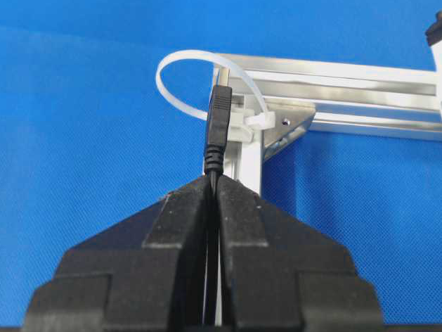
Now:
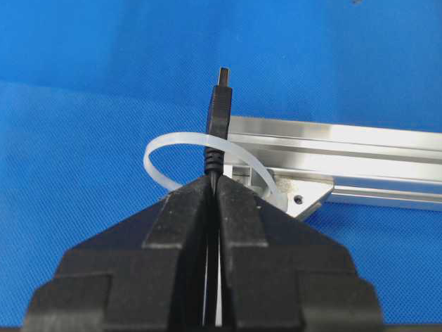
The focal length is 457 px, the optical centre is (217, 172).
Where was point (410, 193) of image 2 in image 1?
[382, 121]
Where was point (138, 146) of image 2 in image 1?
[145, 83]
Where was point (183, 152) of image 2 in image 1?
[186, 88]
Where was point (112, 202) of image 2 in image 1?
[124, 128]
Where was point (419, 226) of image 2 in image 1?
[390, 151]
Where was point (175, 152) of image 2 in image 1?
[178, 88]
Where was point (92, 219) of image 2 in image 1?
[107, 142]
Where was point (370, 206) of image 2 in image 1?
[348, 134]
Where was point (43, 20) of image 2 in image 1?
out of view
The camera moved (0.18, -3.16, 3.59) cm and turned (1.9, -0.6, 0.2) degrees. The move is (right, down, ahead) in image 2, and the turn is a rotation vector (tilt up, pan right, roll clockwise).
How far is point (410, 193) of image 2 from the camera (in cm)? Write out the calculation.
Same point in image 1: (382, 121)
Lens distortion: small
Without the rotation = (382, 121) rotated by (-1.9, 0.6, -0.2) degrees = (387, 136)
Disparity in y = 136 − 193 = -57 px
Pixels from centre = 136 − 172 = -36 px
Depth = (focal length × move down − pixels from centre × move ahead) / disparity = (457 × (-3.16) − (-36) × 3.59) / (-57) = (-1444.12 − (-129.24)) / (-57) = -1314.88 / (-57) = 23.1 cm
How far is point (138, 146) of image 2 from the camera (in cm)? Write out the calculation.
Same point in image 1: (145, 83)
Lens distortion: small
Without the rotation = (145, 83) rotated by (-1.9, 0.6, -0.2) degrees = (150, 99)
Disparity in y = 99 − 146 = -47 px
Pixels from centre = 99 − 172 = -73 px
Depth = (focal length × move down − pixels from centre × move ahead) / disparity = (457 × (-3.16) − (-73) × 3.59) / (-47) = (-1444.12 − (-262.07)) / (-47) = -1182.05 / (-47) = 25.1 cm
